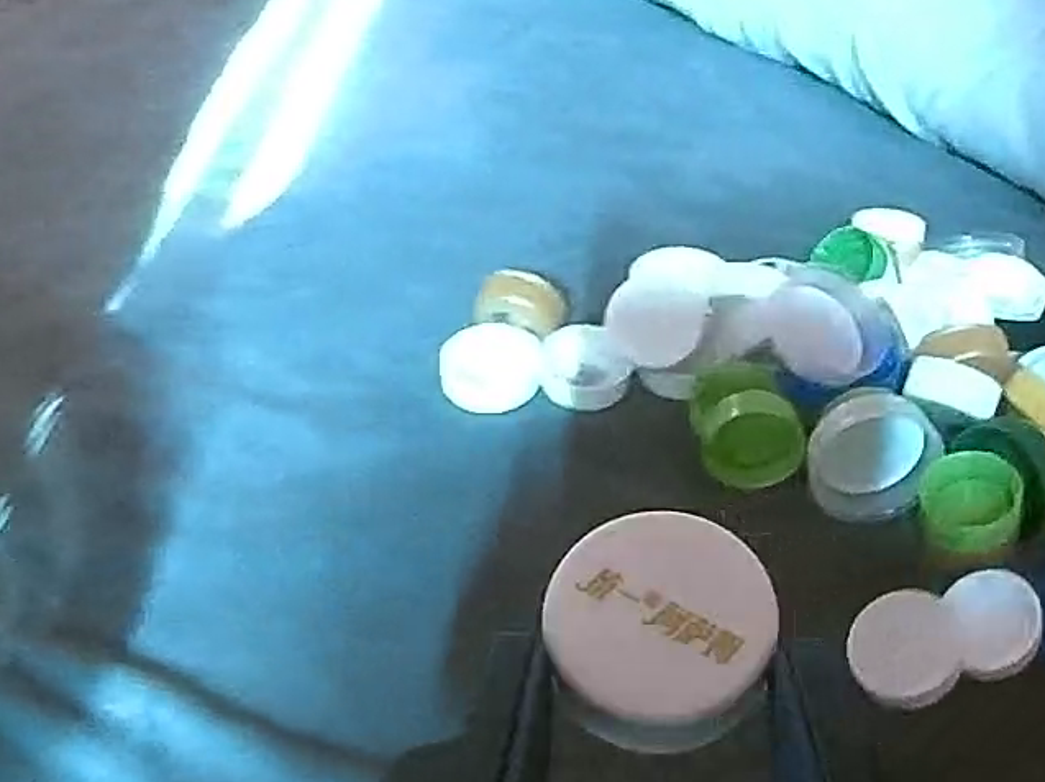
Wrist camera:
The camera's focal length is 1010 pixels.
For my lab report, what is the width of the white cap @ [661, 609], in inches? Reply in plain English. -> The real width of the white cap @ [661, 609] is roughly 1.1in.
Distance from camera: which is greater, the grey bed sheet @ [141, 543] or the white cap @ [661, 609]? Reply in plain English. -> Of the grey bed sheet @ [141, 543] and the white cap @ [661, 609], the one farther from the camera is the grey bed sheet.
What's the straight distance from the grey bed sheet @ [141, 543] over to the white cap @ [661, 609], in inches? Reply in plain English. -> distance from the grey bed sheet @ [141, 543] to the white cap @ [661, 609] is roughly 8.4in
